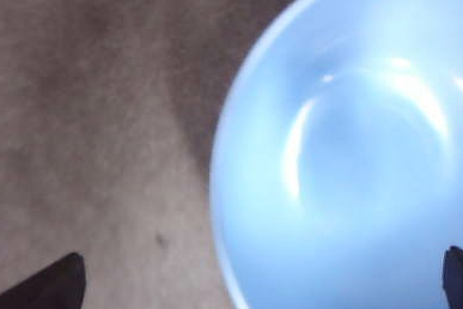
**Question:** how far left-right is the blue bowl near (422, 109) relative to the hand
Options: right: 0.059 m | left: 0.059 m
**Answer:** right: 0.059 m

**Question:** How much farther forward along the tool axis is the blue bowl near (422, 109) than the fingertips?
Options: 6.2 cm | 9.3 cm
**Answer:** 9.3 cm

